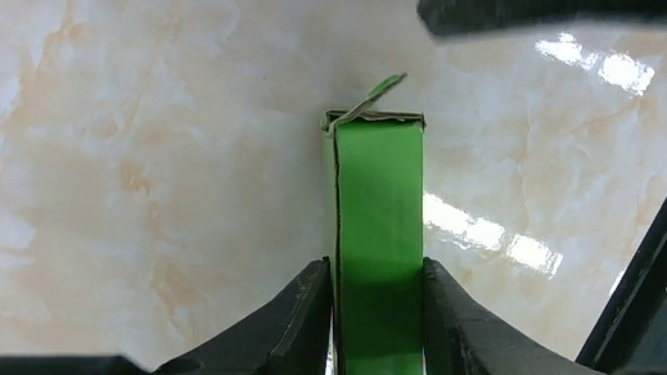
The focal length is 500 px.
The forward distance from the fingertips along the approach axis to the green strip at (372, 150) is 1.0 cm.
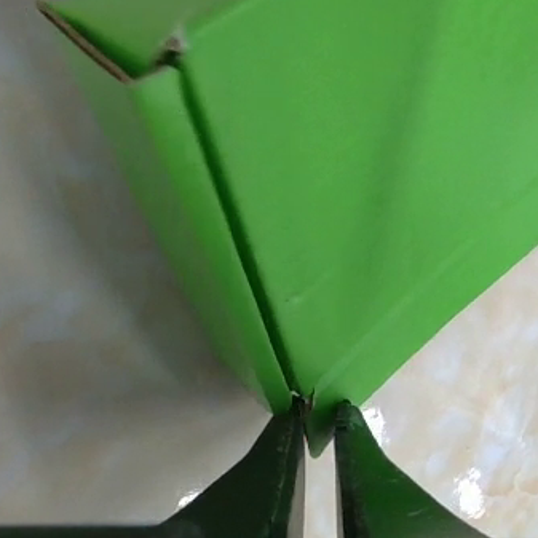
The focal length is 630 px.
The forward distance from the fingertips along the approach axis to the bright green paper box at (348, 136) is 0.6 cm.
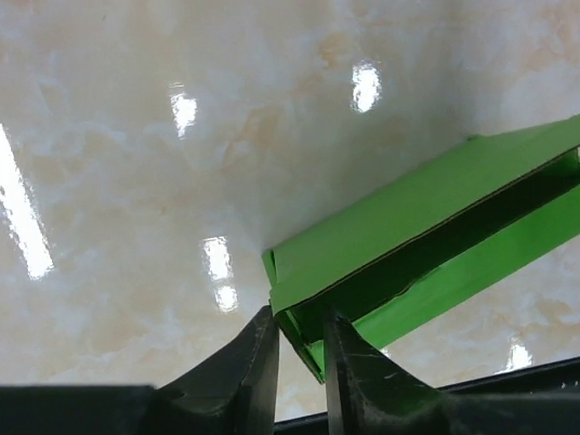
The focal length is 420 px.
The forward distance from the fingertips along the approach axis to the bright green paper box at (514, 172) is 2.5 cm.
